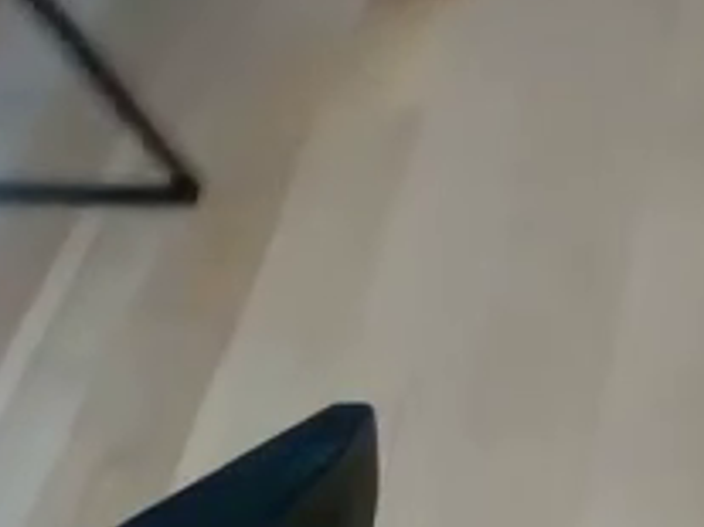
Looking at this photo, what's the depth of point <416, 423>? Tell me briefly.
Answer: Close to 35.8 centimeters.
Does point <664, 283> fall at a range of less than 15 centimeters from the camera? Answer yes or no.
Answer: No.
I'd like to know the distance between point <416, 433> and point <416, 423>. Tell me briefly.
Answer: Somewhere around 0.4 centimeters.
